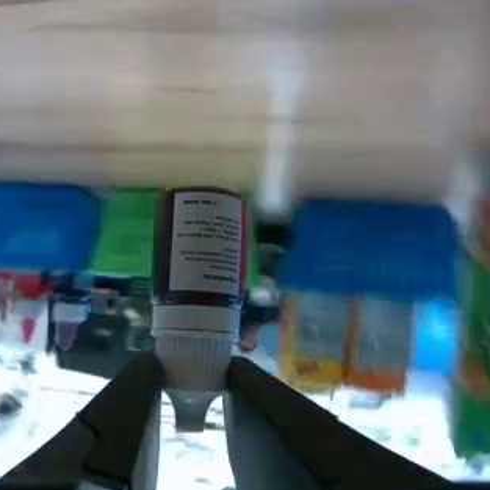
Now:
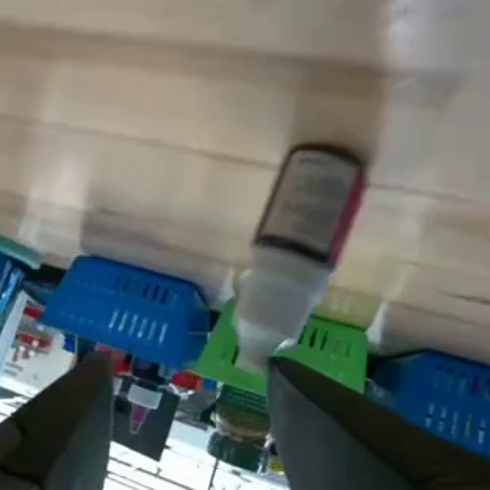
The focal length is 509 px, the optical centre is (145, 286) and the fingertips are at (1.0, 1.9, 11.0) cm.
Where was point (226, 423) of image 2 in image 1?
[141, 315]
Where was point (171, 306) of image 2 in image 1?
[62, 216]
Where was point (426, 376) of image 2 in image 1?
[312, 226]
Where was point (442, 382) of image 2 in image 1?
[326, 229]
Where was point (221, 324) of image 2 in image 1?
[113, 220]
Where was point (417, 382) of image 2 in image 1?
[304, 234]
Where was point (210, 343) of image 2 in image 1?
[106, 241]
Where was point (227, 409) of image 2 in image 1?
[138, 301]
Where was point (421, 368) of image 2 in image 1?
[308, 220]
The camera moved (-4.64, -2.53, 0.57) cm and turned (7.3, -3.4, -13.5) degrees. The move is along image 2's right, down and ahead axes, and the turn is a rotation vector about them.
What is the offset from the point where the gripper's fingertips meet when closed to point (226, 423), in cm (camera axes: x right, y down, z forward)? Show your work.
Same point in image 1: (141, 315)
Lens distortion: small
With the camera's turn undone = (141, 315) rotated by (-7.3, 3.4, 13.5) degrees = (157, 382)
Parallax in x = 157 - 226 = -69 px
Pixels from centre = 157 - 145 = 12 px
Depth = (focal length * move right - pixels from centre * move ahead) / parallax = (509 * (-4.64) - 12 * 0.57) / (-69) = (-2361.76 - 6.84) / (-69) = -2368.6 / (-69) = 34.3 cm
Right of the camera = (x - centre x) * depth / focal length = (226 - 145) * 34.3 / 509 = 5.5 cm
Down from the camera = (y - centre y) * depth / focal length = (423 - 286) * 34.3 / 509 = 9.2 cm
Offset = (right, down, depth) - fingertips = (5.5, 9.2, 34.3) - (1.0, 1.9, 11.0) = (4.5, 7.3, 23.3) cm
Is that point where the fingertips would close? no
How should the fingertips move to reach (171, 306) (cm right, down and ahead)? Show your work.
Same point in image 1: (62, 216)
Lens distortion: small
With the camera's turn undone = (62, 216) rotated by (-7.3, 3.4, 13.5) degrees = (104, 267)
Parallax in x = 104 - 171 = -67 px
Pixels from centre = 104 - 145 = -41 px
Depth = (focal length * move right - pixels from centre * move ahead) / parallax = (509 * (-4.64) - (-41) * 0.57) / (-67) = (-2361.76 - (-23.37)) / (-67) = -2338.39 / (-67) = 34.9 cm
Right of the camera = (x - centre x) * depth / focal length = (171 - 145) * 34.9 / 509 = 1.8 cm
Down from the camera = (y - centre y) * depth / focal length = (306 - 286) * 34.9 / 509 = 1.4 cm
Offset = (right, down, depth) - fingertips = (1.8, 1.4, 34.9) - (1.0, 1.9, 11.0) = (0.8, -0.5, 23.9) cm
Is that point where the fingertips would close? no
